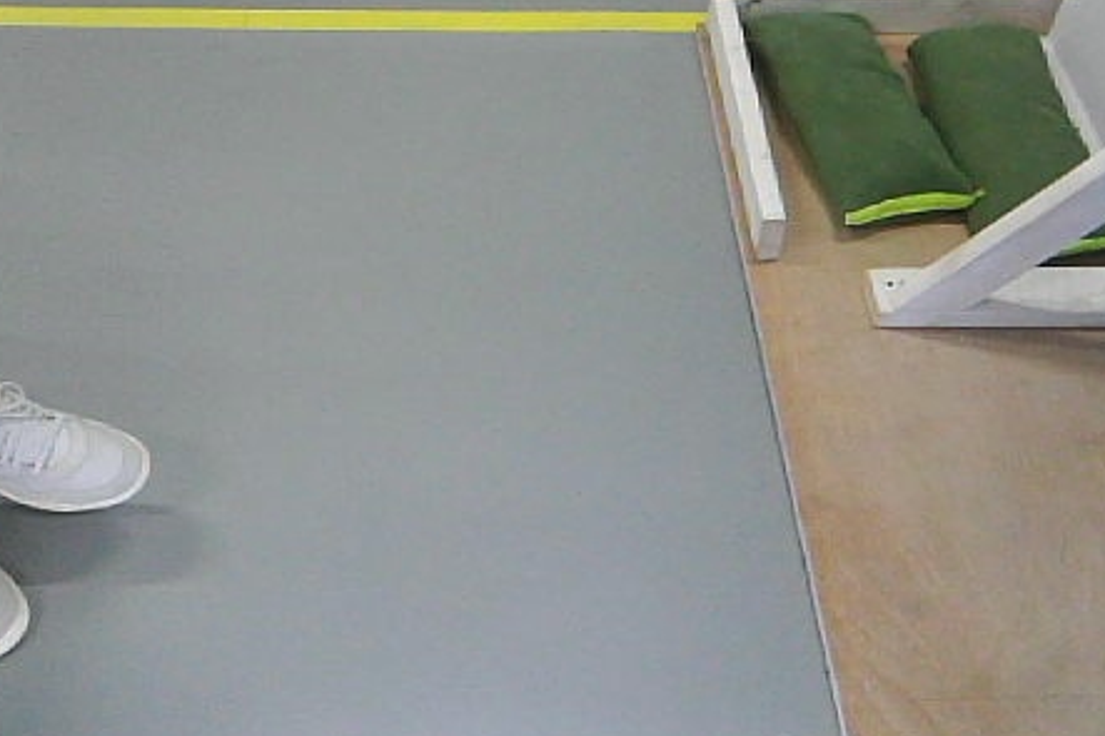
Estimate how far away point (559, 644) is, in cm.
137.5
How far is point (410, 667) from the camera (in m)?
1.36
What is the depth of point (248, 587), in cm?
143.6
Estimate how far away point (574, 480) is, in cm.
151.6
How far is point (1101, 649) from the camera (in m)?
1.34
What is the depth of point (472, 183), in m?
1.84
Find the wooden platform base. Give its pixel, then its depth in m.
(1006, 512), 1.469 m
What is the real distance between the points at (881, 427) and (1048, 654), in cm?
33.0
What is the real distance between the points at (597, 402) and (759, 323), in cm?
25.1
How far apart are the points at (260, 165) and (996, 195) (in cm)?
108.0
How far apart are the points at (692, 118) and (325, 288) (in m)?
0.65
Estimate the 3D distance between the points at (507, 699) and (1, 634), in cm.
56.5
